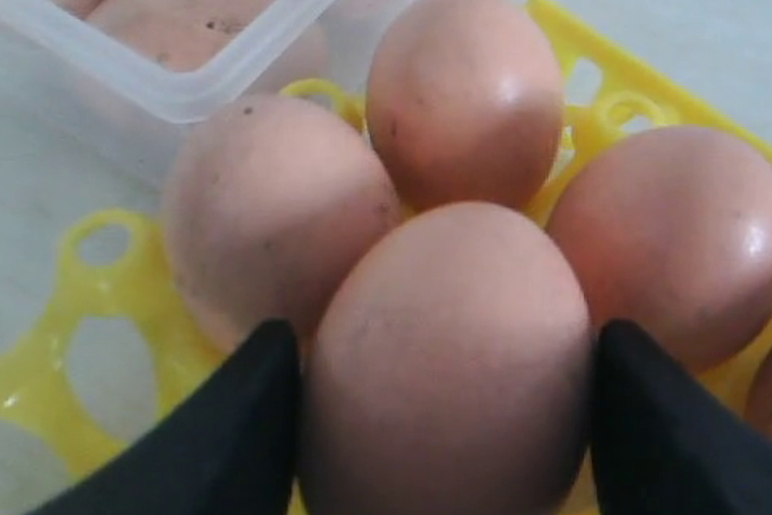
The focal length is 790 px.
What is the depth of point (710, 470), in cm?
7.9
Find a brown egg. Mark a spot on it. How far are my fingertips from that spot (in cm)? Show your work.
Where the fingertips would meet: at (447, 378), depth ≈ 12.0 cm
Brown egg: at (451, 362), depth ≈ 9.3 cm
Forward = object depth − fingertip depth = 9.3 − 12.0 = -2.7 cm
Right of the fingertips ≈ 0.1 cm
Down from the fingertips ≈ -0.9 cm
Total distance = √(forward² + right² + down²) = √((-2.7)² + 0.1² + (-0.9)²) = 2.8 cm
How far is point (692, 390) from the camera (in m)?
0.096
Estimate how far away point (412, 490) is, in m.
0.092
